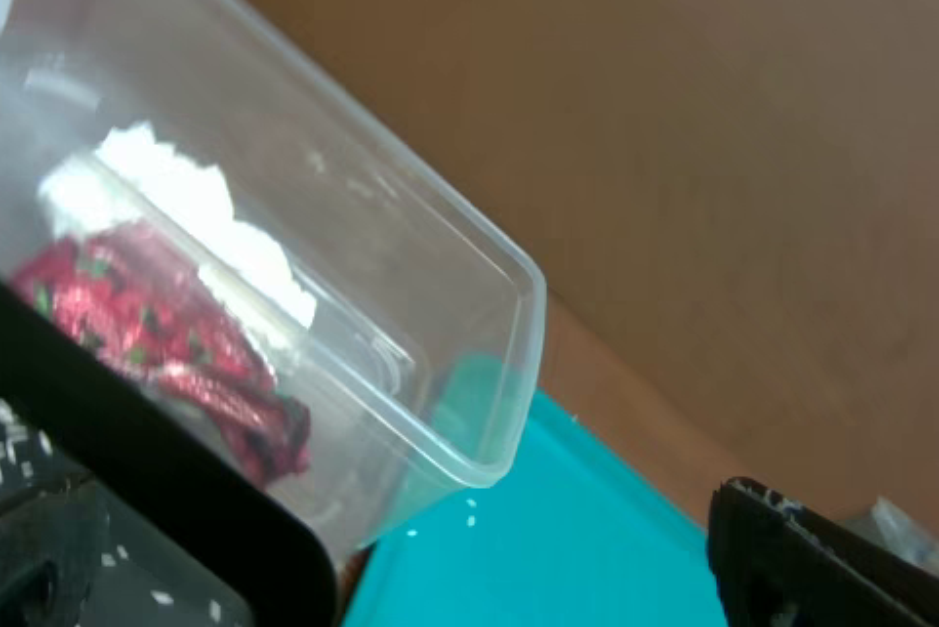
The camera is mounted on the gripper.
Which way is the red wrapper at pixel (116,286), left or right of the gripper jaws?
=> Looks like left.
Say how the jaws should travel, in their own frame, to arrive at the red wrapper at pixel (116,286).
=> The gripper should go 11.7 cm left, 4.1 cm down and 15.5 cm forward.
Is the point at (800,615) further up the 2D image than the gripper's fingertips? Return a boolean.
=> False.
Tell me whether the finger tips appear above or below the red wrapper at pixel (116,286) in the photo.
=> The finger tips appear below the red wrapper at pixel (116,286) in the photo.
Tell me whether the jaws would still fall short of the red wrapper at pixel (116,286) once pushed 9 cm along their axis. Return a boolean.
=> true
